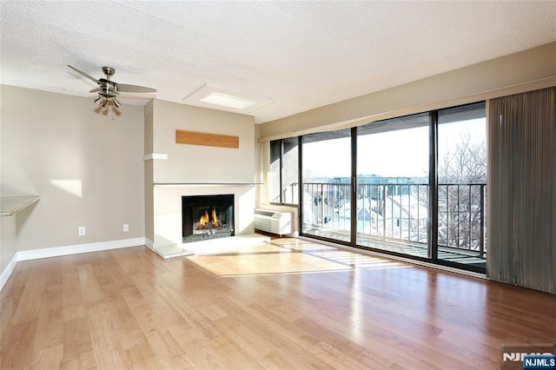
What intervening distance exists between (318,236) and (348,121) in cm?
221

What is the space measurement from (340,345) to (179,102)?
4238 millimetres

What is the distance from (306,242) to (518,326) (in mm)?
3301

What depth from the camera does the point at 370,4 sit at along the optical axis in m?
2.14

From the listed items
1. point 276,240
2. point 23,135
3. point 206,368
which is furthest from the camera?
point 276,240

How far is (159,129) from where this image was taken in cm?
455

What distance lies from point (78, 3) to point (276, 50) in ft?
5.49

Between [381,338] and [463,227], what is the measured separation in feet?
7.78

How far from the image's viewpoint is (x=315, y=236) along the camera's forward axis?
5402 millimetres

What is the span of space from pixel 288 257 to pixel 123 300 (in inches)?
88.0

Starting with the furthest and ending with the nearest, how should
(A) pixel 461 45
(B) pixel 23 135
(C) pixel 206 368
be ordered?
(B) pixel 23 135, (A) pixel 461 45, (C) pixel 206 368

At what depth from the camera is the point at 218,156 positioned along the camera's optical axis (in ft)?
17.1

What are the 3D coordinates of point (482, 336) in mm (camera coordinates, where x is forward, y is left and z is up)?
(2049, -1496, -1109)

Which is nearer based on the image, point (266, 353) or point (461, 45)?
point (266, 353)

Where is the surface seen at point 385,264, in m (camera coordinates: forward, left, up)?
(3.83, -1.47, -1.09)

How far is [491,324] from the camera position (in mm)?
2221

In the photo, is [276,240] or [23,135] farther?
[276,240]

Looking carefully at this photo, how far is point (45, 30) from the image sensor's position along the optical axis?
2.46 meters

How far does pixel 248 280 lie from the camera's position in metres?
3.21

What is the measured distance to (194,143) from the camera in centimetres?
489

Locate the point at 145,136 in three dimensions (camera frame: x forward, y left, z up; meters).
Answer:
(4.93, 2.33, 0.85)

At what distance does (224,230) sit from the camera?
5355 millimetres

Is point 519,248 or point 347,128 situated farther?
point 347,128
